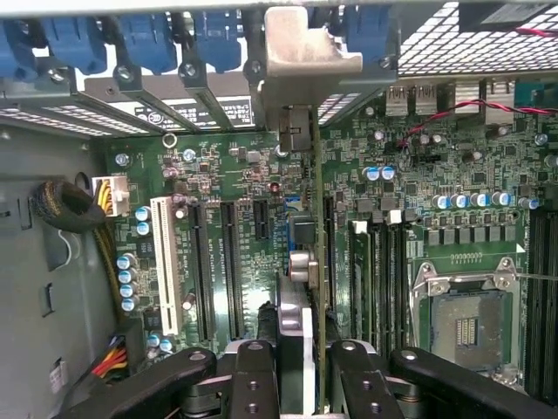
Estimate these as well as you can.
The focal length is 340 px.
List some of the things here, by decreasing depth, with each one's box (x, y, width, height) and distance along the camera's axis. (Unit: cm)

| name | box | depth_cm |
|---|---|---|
| green computer motherboard | [105, 98, 453, 286] | 22.7 |
| black cable bundle | [33, 181, 72, 52] | 15.7 |
| blue plastic clip | [193, 10, 48, 63] | 9.6 |
| blue plastic clip | [119, 13, 59, 62] | 9.3 |
| blue plastic clip | [343, 5, 48, 60] | 9.3 |
| blue plastic clip | [41, 17, 66, 58] | 9.2 |

